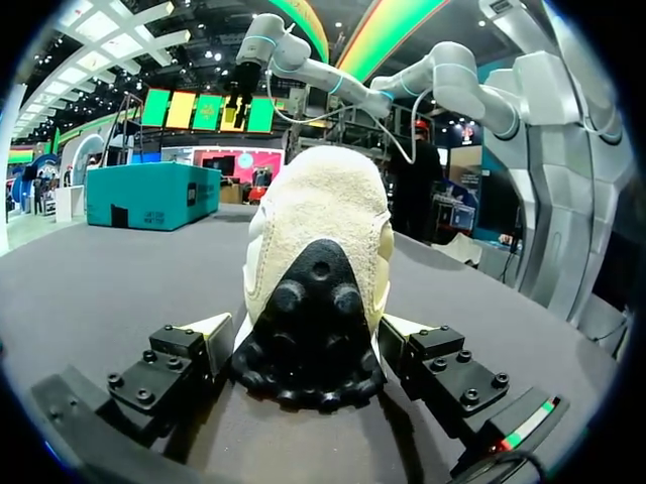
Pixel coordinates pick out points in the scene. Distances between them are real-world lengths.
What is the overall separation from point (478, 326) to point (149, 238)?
49.5 centimetres

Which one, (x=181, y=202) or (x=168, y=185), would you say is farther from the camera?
(x=181, y=202)

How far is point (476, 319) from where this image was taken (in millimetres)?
170

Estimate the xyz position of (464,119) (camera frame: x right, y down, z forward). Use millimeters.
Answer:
(3840, -3167, 3854)

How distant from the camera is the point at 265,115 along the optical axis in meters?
4.564

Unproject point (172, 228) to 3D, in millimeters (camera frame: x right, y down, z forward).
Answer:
(-293, -27, 363)

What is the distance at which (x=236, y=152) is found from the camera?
5.314 metres

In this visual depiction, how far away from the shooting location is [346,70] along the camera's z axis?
3.382 metres

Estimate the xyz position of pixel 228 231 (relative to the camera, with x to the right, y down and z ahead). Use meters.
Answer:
(-0.184, -0.022, 0.422)

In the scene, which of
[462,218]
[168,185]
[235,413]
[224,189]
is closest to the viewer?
[235,413]

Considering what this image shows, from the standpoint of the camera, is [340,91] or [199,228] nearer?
[199,228]

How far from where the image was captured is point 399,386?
99mm

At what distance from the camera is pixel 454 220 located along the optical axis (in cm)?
404.4

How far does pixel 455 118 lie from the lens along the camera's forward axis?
4.089m

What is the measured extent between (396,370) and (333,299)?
5.5 cm

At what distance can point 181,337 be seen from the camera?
62 mm

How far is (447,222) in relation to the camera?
13.639 ft

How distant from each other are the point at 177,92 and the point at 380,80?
20.730 ft

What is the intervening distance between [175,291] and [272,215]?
6.28 inches

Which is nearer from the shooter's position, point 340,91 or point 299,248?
point 299,248

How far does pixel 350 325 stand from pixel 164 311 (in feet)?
0.504

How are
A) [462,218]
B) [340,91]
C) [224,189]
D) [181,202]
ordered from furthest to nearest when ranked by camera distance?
[462,218] > [224,189] > [340,91] > [181,202]

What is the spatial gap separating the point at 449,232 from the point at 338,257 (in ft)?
15.656
